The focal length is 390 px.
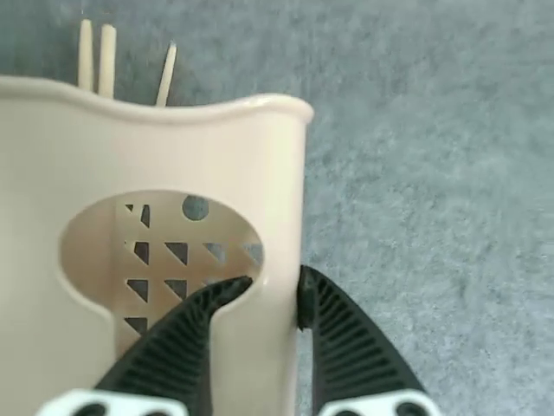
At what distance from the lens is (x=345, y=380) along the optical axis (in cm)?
8.4

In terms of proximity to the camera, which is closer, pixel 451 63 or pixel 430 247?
pixel 430 247

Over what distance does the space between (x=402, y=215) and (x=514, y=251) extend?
7.4 centimetres

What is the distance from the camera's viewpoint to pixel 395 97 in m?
0.26

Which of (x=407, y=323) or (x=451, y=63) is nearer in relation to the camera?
(x=407, y=323)

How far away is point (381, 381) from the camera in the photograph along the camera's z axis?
83 mm

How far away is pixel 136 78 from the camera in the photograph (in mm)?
254

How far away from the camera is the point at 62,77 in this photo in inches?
9.91

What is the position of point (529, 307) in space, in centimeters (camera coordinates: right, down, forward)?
(15.0, 6.1, 24.3)

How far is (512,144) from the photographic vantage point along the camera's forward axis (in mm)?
263

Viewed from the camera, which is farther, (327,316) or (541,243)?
(541,243)

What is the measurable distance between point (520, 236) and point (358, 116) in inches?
5.08

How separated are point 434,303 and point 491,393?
0.196 feet

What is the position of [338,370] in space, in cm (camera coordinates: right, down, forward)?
(1.1, 3.6, 8.7)

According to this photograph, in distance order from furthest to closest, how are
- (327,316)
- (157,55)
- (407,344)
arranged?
(157,55) > (407,344) > (327,316)

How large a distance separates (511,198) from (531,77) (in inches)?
3.55

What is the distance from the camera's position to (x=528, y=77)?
10.73 inches

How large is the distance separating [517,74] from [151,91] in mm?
249

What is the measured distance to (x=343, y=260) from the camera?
0.791 ft

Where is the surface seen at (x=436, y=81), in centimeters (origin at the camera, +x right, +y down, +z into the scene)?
(10.2, -8.6, 26.8)

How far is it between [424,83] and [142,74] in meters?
0.19

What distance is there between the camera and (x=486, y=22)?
0.915 feet

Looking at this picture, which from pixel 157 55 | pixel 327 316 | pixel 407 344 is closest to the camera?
pixel 327 316
